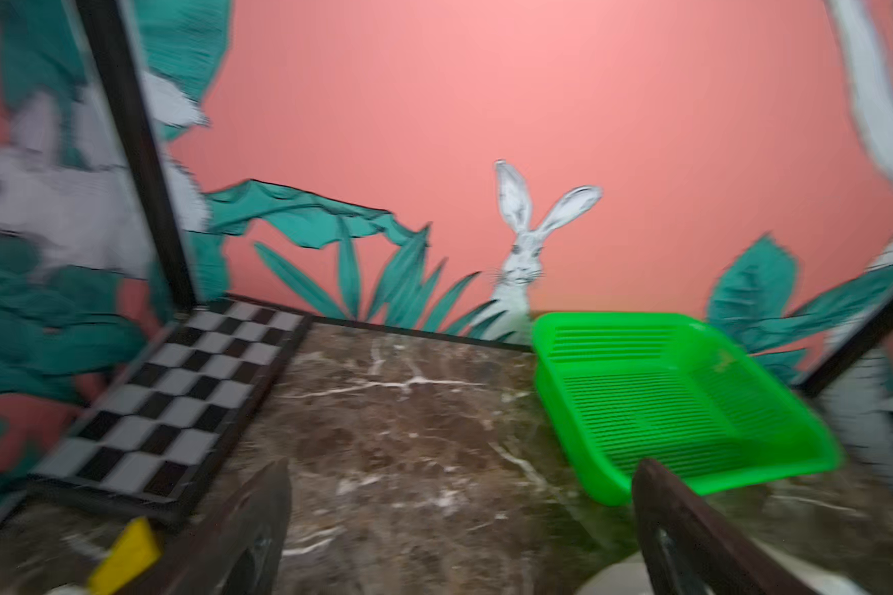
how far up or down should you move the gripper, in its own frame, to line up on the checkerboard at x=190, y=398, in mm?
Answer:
In the gripper's frame, the vertical correction needed to align with the checkerboard at x=190, y=398 is 204 millimeters down.
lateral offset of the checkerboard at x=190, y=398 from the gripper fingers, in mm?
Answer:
308 millimeters left to line up with the checkerboard at x=190, y=398.
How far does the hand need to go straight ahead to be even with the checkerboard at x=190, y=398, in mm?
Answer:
233 millimeters ahead.
